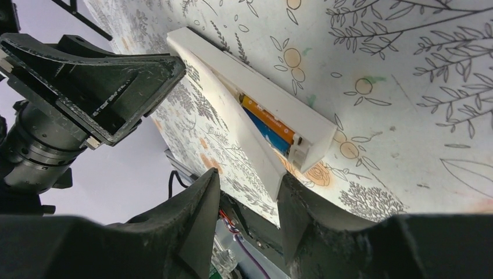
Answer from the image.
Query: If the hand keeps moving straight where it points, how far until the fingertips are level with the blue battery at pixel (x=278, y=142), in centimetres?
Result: 1.3 cm in the pointing direction.
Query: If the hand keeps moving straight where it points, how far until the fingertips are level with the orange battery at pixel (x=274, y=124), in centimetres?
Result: 2.0 cm in the pointing direction.
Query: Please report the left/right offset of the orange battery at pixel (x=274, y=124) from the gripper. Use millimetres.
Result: Looks like 16 mm right.
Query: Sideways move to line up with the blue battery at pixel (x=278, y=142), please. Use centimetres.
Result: 1.8 cm right.
